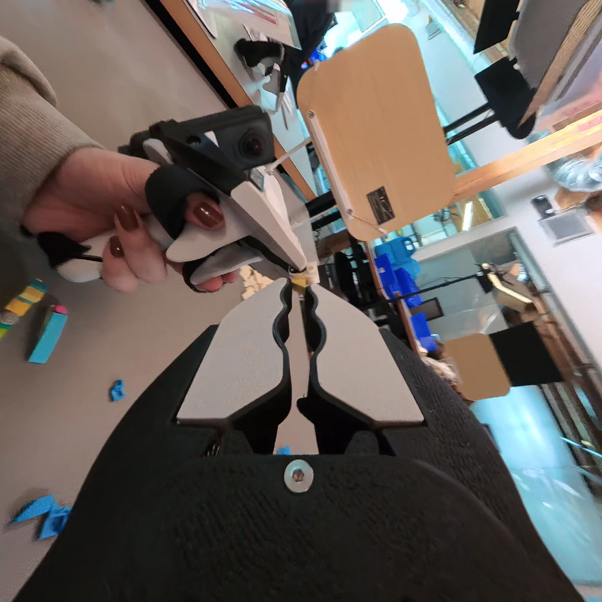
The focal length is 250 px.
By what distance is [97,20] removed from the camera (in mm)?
303

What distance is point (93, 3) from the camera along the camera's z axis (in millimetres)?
307

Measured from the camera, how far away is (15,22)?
0.724ft

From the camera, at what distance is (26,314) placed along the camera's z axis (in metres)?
0.17

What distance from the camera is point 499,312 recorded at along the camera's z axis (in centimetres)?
328.4

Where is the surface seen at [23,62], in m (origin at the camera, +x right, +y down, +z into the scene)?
(-0.149, -0.128, 0.135)

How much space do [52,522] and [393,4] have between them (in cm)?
772.9

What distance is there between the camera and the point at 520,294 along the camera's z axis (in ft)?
4.65

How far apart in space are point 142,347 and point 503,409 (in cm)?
402.2

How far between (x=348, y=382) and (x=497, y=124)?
5.17 metres

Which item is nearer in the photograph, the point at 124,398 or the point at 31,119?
the point at 31,119

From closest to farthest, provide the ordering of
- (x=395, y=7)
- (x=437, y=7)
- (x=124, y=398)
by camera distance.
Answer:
1. (x=124, y=398)
2. (x=437, y=7)
3. (x=395, y=7)

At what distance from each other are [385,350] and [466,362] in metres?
1.66

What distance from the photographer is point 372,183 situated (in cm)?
51.7

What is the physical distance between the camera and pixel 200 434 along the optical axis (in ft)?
0.20

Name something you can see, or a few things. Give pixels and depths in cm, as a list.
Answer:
- wooden chair [374, 130]: 49.0 cm
- white brick [312, 271]: 13.7 cm
- teal block [49, 335]: 16.9 cm

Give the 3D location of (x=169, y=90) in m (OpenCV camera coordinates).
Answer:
(-0.201, -0.320, 0.384)

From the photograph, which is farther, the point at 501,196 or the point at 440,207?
the point at 501,196
